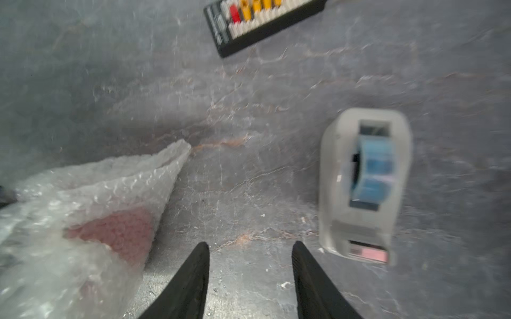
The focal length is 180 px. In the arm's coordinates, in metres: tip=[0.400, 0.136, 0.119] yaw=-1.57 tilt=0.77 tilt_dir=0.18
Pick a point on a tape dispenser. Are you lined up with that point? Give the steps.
Tape dispenser: at (365, 182)
Going straight down, the gripper lands at: (268, 235)
Gap right in the image ≈ 0.075 m
Gap up in the image ≈ 0.041 m
Image right, in the arm's axes = (cos(yaw), sin(yaw)) = (cos(-1.57), sin(-1.57)) = (0.001, -1.000)
Image up, in the arm's axes = (-sin(yaw), cos(yaw)) = (1.000, 0.001)
Move = gap right * image right + gap up * image up = 0.075 * (0.001, -1.000) + 0.041 * (1.000, 0.001) = (0.041, -0.075) m
New position = tip + move = (0.400, 0.136) + (0.041, -0.075) = (0.441, 0.061) m
Distance to move = sqrt(0.041^2 + (-0.075)^2) = 0.085 m
Lined up (within 0.02 m)? 0.085 >= 0.02, so no
